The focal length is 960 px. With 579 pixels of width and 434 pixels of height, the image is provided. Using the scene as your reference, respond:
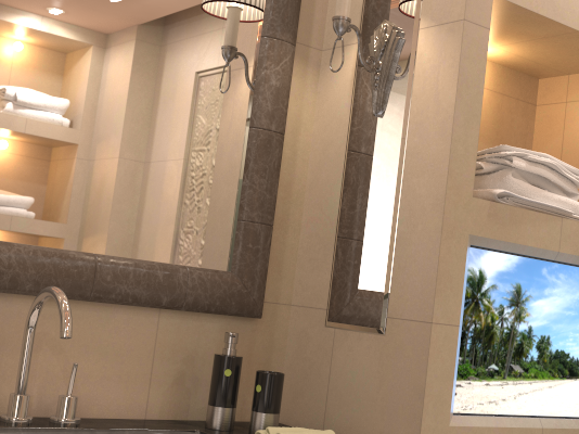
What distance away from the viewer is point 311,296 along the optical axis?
7.53ft

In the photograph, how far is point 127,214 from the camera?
208 centimetres

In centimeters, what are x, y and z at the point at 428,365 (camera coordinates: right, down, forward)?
(28, 30, 195)

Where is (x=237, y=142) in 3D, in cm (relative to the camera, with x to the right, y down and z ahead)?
(-12, -17, 224)

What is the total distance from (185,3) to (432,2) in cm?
55

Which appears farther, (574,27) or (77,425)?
(574,27)

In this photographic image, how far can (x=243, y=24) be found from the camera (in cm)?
225

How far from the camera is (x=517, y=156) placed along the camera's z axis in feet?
7.01

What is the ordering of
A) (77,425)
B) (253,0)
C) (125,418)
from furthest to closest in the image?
(253,0)
(125,418)
(77,425)

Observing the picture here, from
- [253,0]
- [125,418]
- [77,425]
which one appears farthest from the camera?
[253,0]

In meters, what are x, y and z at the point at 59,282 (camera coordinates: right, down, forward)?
(-0.47, 0.13, 1.97)

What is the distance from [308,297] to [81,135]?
26.1 inches

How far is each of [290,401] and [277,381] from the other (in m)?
0.25

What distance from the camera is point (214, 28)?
86.8 inches

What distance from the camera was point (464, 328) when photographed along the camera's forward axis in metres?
2.03

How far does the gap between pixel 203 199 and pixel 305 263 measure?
1.03ft

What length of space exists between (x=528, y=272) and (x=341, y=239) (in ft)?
1.42

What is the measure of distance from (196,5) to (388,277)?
0.75 metres

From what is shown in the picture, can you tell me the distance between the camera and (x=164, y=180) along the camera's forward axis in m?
2.13

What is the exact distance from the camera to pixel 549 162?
7.08ft

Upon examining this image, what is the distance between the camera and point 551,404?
2.20 m

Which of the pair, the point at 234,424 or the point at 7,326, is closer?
the point at 7,326

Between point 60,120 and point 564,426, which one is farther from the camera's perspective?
point 564,426
